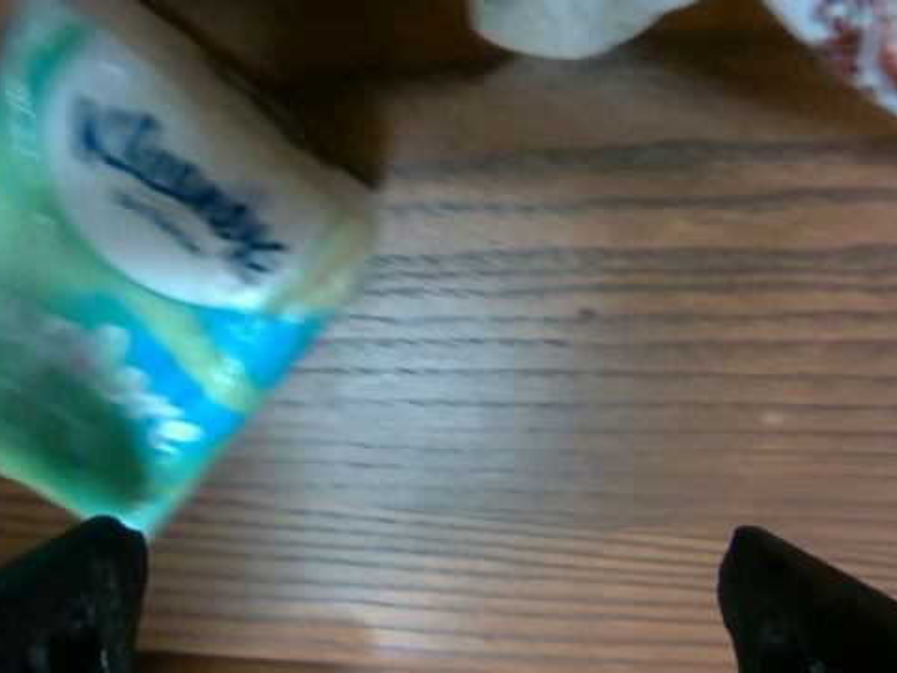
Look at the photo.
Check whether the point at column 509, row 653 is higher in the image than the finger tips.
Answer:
No
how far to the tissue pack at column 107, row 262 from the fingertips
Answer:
About 6.2 cm
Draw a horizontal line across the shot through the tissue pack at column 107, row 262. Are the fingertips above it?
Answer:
No
